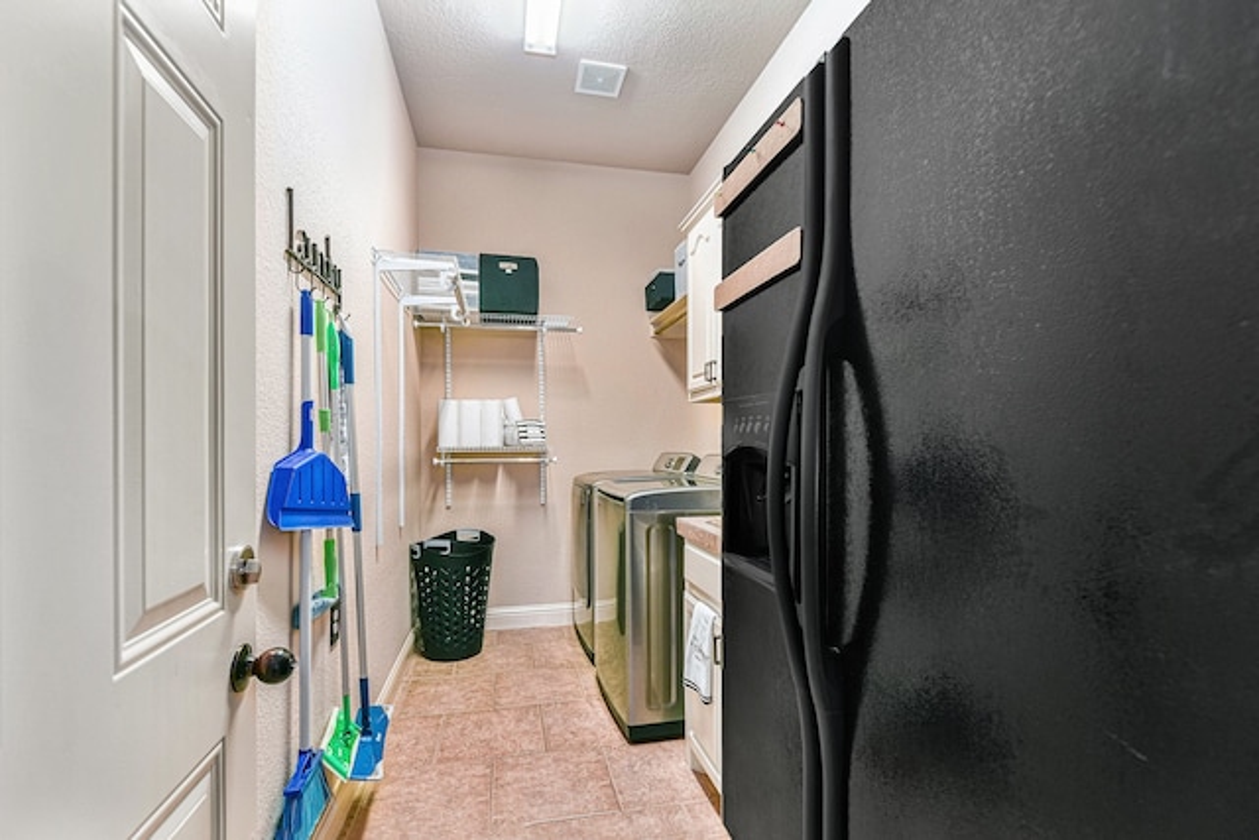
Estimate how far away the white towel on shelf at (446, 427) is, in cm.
327.1
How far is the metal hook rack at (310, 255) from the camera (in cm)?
149.3
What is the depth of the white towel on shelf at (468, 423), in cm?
328.7
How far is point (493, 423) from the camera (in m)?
3.311
